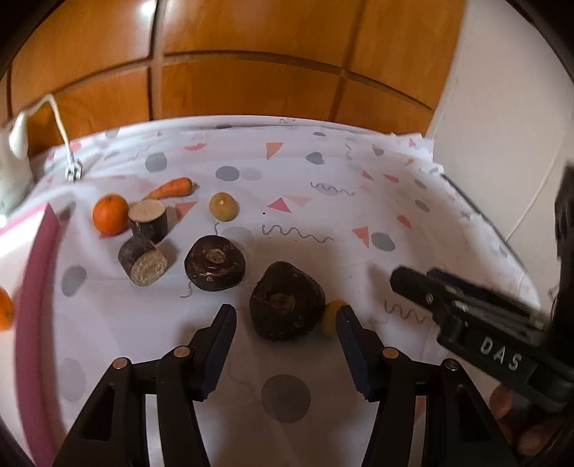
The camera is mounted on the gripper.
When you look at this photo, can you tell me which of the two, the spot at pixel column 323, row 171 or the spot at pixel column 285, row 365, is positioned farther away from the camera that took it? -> the spot at pixel column 323, row 171
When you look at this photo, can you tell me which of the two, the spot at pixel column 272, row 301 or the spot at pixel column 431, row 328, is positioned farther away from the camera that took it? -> the spot at pixel column 431, row 328
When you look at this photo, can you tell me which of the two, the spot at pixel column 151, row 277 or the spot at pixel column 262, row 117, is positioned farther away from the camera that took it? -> the spot at pixel column 262, row 117
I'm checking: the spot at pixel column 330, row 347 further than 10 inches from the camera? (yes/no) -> no
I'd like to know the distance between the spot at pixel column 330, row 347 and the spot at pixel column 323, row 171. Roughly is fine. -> 10 inches
